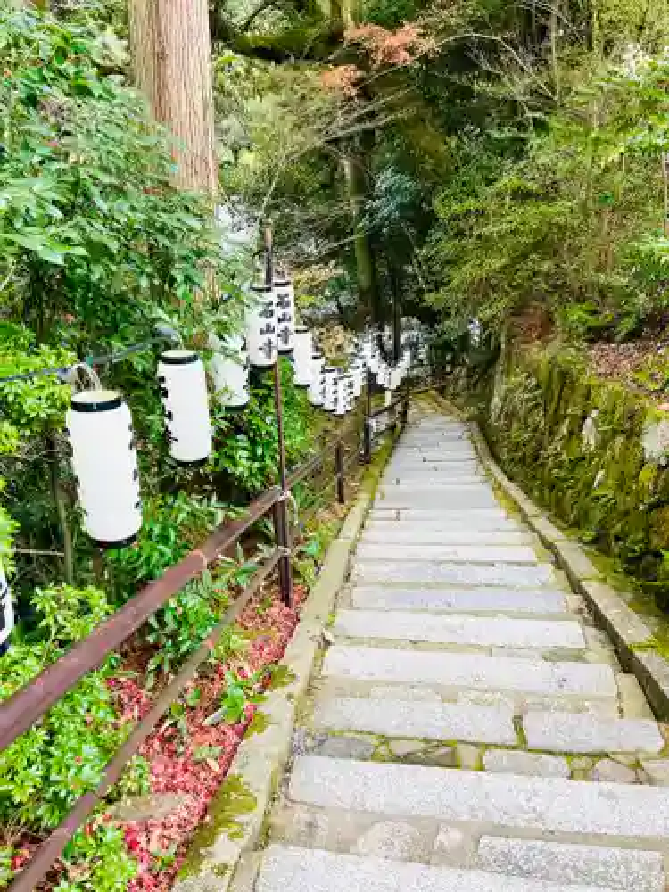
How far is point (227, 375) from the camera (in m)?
3.15
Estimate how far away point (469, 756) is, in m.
2.58
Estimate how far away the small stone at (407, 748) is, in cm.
264.5
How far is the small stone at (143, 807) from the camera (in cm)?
224.4
